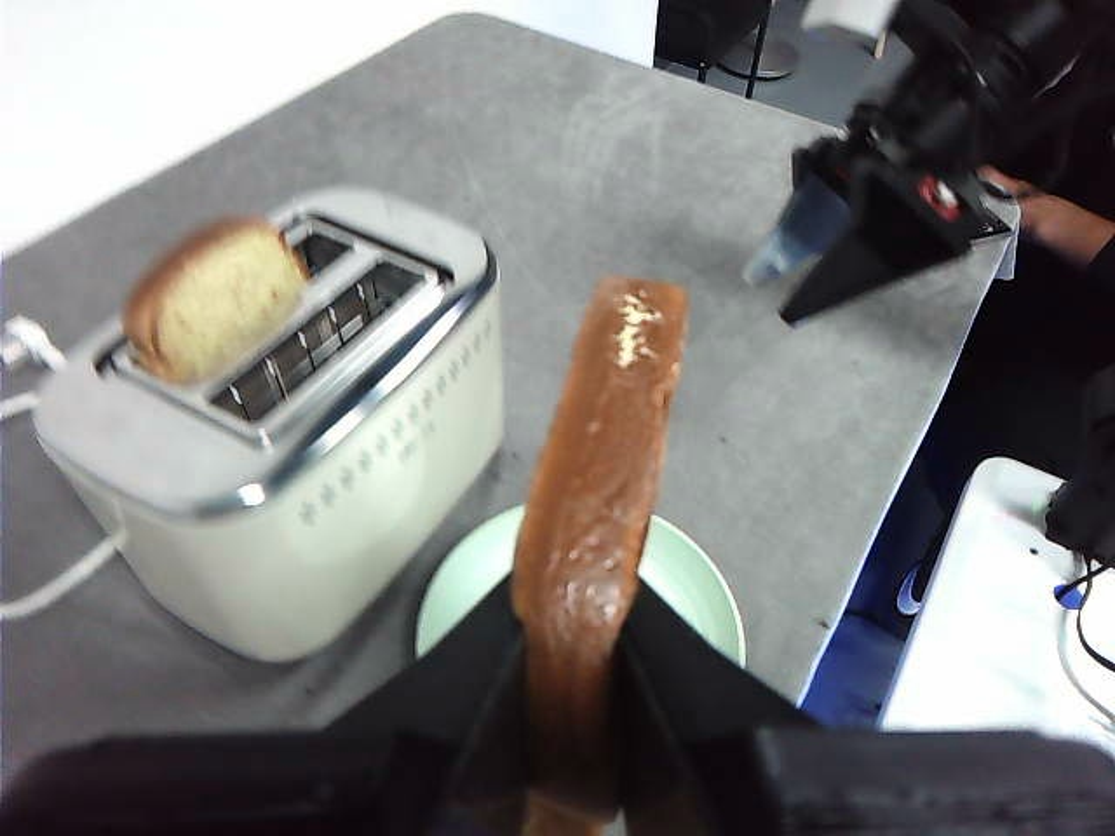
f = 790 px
- For the bread seen at column 222, row 291 and the pale green plate seen at column 675, row 566, which is farther from the camera?
A. the pale green plate
B. the bread
- A. the pale green plate
- The bread seen at column 222, row 291, length end to end?
A. 10 centimeters
B. 33 centimeters
C. 18 centimeters
- A. 10 centimeters
- What is the Euclidean distance between the bread seen at column 222, row 291 and the cream toaster seen at column 265, row 495?
A. 12 centimeters
B. 26 centimeters
- A. 12 centimeters
